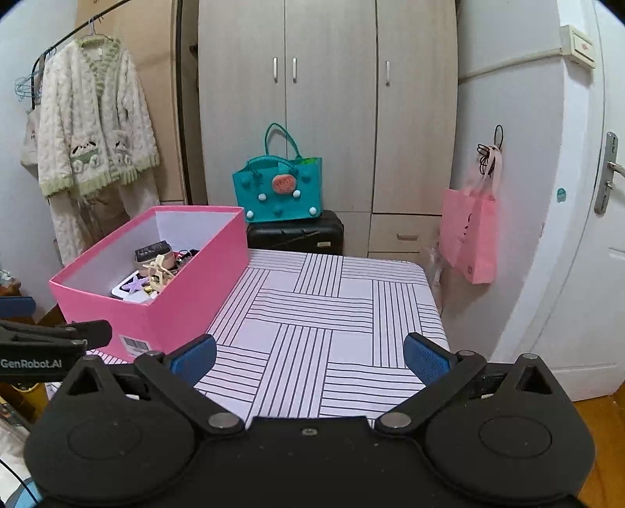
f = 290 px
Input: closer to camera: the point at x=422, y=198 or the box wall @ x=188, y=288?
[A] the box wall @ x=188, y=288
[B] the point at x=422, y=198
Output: [A] the box wall @ x=188, y=288
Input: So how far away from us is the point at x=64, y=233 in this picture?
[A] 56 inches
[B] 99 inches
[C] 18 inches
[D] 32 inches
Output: [D] 32 inches
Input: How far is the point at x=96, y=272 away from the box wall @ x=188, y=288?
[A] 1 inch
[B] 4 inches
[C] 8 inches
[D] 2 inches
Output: [C] 8 inches
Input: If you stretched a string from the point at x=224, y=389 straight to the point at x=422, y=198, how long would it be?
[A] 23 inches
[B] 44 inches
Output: [B] 44 inches
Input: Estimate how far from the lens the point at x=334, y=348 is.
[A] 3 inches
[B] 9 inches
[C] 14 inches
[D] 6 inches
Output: [C] 14 inches
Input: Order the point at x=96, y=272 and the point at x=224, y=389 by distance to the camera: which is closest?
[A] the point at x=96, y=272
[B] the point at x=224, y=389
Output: [B] the point at x=224, y=389
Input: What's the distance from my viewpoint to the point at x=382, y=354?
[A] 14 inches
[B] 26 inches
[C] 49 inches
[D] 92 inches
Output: [A] 14 inches
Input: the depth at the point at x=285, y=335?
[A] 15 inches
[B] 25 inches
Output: [A] 15 inches
